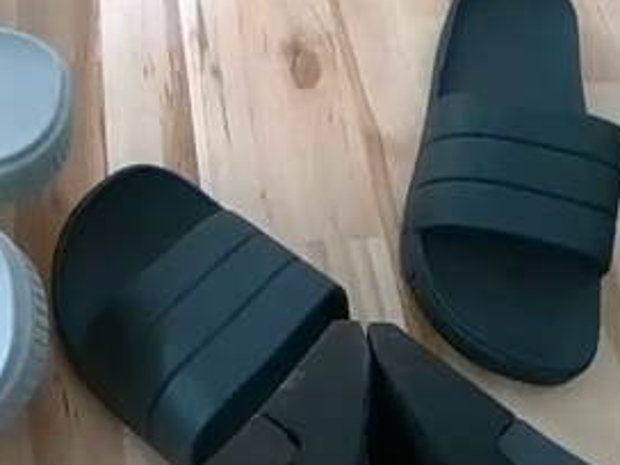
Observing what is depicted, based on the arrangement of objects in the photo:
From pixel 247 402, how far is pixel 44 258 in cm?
13.3

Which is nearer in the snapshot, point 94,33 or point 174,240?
point 174,240

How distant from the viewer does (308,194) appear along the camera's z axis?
1.248ft

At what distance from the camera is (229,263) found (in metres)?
0.294

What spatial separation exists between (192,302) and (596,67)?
1.009 feet

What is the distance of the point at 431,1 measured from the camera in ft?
1.508

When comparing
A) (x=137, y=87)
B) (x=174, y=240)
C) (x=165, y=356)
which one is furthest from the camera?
(x=137, y=87)

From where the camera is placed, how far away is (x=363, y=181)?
15.32 inches

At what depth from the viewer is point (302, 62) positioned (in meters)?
0.421

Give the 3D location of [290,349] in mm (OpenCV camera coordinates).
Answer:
(-7, 44, 275)

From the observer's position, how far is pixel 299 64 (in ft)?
1.378

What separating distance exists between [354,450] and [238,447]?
0.42 inches

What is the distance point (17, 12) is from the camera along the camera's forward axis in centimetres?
40.7

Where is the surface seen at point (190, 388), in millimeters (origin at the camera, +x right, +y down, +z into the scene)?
(-43, 56, 264)

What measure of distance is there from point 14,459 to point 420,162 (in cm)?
22.4

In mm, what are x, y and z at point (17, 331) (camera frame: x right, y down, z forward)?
(-95, 32, 240)

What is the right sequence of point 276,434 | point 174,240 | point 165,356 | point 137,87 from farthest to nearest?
point 137,87 → point 174,240 → point 165,356 → point 276,434

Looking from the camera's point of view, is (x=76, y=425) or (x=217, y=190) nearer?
(x=76, y=425)

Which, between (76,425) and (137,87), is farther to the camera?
(137,87)

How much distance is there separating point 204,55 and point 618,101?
0.812 ft

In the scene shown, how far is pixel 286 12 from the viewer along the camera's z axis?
1.435ft

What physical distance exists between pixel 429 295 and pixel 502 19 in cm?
17.0

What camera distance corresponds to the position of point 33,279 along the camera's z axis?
254 millimetres
